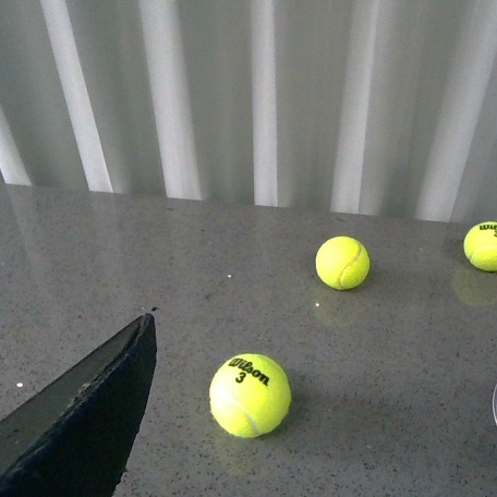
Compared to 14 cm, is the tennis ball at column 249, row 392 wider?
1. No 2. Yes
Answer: 1
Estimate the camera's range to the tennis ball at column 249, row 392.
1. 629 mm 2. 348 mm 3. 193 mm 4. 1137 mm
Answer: 2
